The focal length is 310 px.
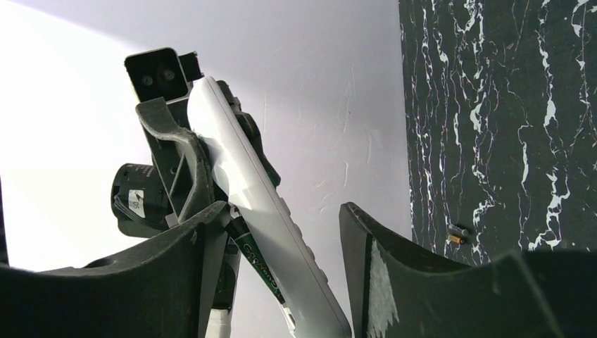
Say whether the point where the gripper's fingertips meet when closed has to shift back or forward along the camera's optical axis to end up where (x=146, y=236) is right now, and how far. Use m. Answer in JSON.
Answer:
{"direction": "forward", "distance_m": 0.147}

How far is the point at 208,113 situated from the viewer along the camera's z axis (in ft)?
0.48

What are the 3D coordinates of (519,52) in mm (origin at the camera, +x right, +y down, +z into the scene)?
(261, -142, 358)

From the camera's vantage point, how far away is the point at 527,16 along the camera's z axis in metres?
0.34

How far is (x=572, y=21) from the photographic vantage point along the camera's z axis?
0.961ft

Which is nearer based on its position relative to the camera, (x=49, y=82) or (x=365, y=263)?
(x=365, y=263)

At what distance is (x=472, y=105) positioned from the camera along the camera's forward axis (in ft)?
1.49

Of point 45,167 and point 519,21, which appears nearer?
point 519,21

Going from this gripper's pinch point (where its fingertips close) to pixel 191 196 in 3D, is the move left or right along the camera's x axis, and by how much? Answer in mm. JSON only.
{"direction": "left", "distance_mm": 51}

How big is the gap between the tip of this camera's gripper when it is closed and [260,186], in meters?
0.02

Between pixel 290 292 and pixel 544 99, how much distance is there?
0.36 meters

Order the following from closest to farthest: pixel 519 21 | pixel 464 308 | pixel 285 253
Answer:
1. pixel 464 308
2. pixel 285 253
3. pixel 519 21

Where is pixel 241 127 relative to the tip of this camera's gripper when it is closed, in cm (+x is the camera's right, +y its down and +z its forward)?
(-2.1, -3.9, 0.1)

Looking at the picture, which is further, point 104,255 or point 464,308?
point 104,255

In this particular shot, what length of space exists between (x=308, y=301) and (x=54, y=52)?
0.85 metres

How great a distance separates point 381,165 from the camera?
0.73 metres

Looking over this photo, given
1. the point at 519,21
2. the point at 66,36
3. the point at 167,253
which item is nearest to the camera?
the point at 167,253

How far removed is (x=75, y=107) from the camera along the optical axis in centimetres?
68.7

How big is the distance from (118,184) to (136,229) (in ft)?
0.15

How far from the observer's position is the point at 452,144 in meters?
0.52

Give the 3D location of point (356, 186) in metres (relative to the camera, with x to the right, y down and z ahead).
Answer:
(0.137, 0.035, 0.731)

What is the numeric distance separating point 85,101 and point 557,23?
840 millimetres

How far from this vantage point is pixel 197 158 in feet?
0.47

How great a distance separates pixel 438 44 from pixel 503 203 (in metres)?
0.30

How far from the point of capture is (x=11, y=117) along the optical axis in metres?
0.68

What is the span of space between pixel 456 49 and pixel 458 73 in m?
0.04

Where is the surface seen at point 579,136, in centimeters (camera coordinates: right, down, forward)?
(27.2, -3.4, 29.3)
